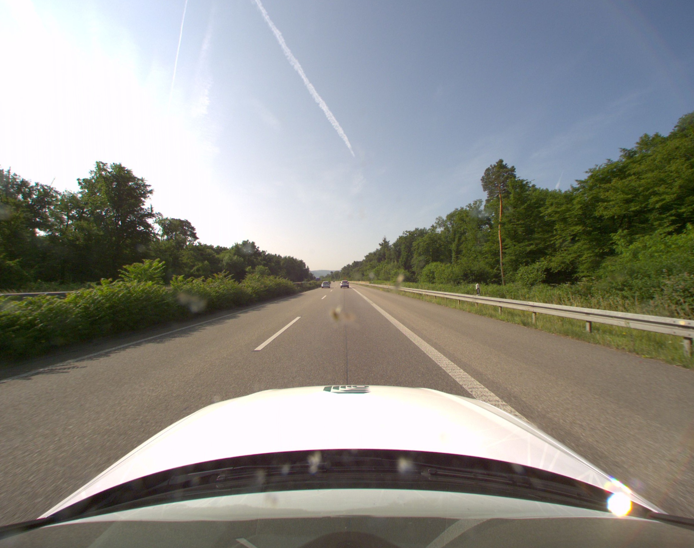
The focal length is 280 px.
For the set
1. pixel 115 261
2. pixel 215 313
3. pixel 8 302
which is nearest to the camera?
pixel 8 302

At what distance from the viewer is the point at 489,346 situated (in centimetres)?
626

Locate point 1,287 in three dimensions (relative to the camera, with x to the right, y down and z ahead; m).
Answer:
(-33.36, 1.28, 26.35)

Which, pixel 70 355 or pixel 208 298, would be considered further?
pixel 208 298

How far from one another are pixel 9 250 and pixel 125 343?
147 ft

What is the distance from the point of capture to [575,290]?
12.0 meters

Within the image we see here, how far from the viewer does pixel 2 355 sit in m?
5.21

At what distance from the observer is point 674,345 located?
17.4 feet

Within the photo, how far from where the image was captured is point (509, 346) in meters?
6.24

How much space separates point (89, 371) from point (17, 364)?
210 centimetres

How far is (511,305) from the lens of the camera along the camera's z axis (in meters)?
10.2

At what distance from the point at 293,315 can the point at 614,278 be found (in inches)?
492

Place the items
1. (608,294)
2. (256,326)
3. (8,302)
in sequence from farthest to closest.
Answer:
(608,294), (256,326), (8,302)

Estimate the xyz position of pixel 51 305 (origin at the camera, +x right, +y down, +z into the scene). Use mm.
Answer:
(-6685, 719, 6170)

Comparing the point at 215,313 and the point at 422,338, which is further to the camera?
the point at 215,313

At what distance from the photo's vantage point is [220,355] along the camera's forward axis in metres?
5.83

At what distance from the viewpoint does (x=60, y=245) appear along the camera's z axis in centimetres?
3863

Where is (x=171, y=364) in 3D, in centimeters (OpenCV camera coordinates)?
(-334, 170, 521)

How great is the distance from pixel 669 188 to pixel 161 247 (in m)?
75.0

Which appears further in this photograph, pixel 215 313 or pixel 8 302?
pixel 215 313

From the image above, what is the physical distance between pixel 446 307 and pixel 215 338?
11653mm

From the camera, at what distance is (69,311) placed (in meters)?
6.75

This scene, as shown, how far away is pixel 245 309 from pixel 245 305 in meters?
1.84
